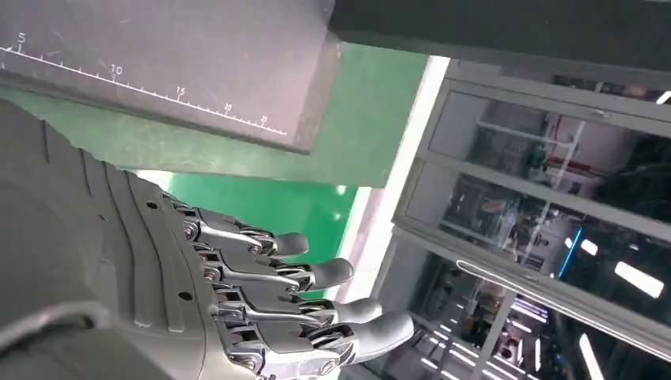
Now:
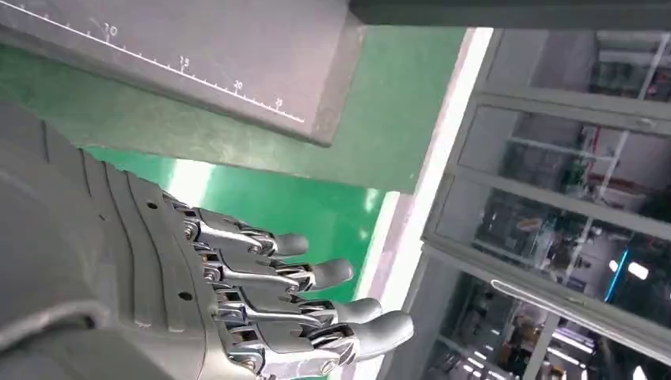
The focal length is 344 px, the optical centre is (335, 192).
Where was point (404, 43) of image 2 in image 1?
[379, 51]
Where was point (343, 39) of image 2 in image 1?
[323, 56]
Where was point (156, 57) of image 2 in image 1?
[156, 90]
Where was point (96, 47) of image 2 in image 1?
[104, 86]
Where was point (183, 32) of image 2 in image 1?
[178, 65]
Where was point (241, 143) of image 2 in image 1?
[228, 156]
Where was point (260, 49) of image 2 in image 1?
[247, 73]
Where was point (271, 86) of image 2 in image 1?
[257, 105]
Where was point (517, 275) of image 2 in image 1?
[480, 255]
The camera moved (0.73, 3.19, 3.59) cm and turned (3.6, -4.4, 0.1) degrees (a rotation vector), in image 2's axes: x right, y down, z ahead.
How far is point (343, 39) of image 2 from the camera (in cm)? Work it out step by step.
In image 1: (323, 56)
Lens distortion: small
Without the rotation = (323, 56) rotated by (-3.6, 4.4, -0.1) degrees = (349, 80)
Shift in y = 80 − 39 = 41 px
Pixels from centre = 80 − 192 = -112 px
Depth = (focal length × move down − pixels from centre × move ahead) ÷ shift = (344 × 3.19 − (-112) × 3.59) ÷ 41 = (1097.36 − (-402.08)) ÷ 41 = 1499.44 ÷ 41 = 36.6 cm
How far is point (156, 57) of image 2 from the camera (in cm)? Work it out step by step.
In image 1: (156, 90)
Lens distortion: small
Without the rotation = (156, 90) rotated by (-3.6, 4.4, -0.1) degrees = (191, 117)
Shift in y = 117 − 57 = 60 px
Pixels from centre = 117 − 192 = -75 px
Depth = (focal length × move down − pixels from centre × move ahead) ÷ shift = (344 × 3.19 − (-75) × 3.59) ÷ 60 = (1097.36 − (-269.25)) ÷ 60 = 1366.61 ÷ 60 = 22.8 cm
